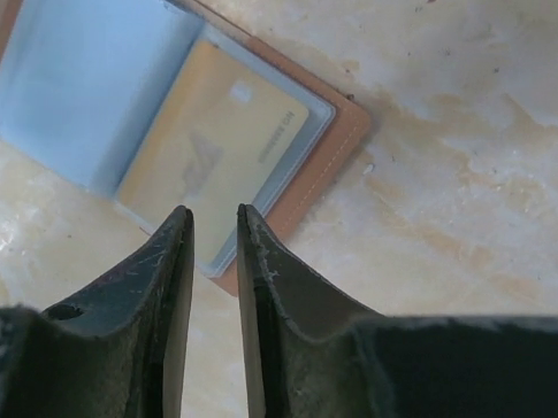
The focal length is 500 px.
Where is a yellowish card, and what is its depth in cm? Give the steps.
Location: (229, 120)
Endpoints: (155, 119), (259, 188)
Size in pixels = √((259 - 155)² + (188 - 119)²) = 125 px
Real size ≈ 5.3 cm
Depth = focal length × real size / size in pixels = 500 × 5.3 / 125 = 21.2 cm
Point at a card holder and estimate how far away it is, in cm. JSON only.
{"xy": [165, 82], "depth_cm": 20.6}
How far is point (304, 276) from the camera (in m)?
0.09
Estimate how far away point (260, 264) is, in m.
0.10
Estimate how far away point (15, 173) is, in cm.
25.2
